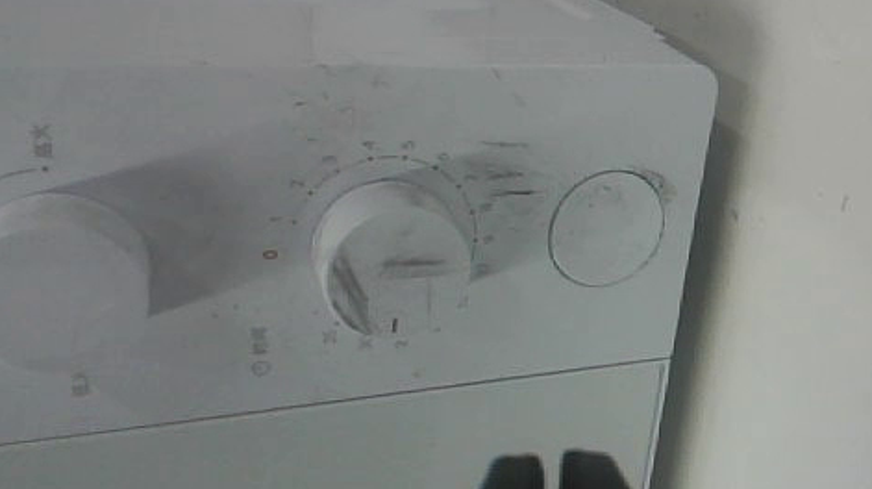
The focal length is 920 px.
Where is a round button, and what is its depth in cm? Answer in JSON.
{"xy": [606, 228], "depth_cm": 26.0}
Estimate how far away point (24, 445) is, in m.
0.228
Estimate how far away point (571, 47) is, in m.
0.256
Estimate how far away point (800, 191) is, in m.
0.251
